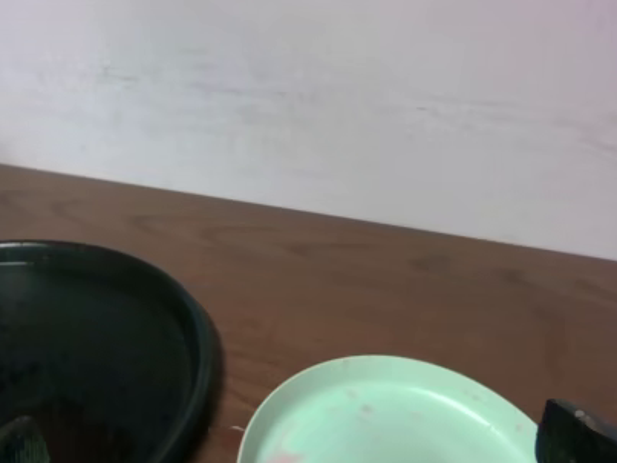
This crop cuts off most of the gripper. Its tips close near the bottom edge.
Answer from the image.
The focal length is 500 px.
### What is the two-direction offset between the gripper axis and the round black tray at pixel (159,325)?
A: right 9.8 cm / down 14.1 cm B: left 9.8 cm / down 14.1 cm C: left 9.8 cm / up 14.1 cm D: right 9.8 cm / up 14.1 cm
B

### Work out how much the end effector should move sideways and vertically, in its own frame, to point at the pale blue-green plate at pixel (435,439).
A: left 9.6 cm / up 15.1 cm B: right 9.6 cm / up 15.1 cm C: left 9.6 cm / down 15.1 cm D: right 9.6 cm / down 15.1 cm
D

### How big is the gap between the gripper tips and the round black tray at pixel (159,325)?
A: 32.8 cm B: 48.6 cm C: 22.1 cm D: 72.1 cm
A

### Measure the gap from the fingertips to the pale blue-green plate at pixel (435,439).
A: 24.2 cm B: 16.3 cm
A

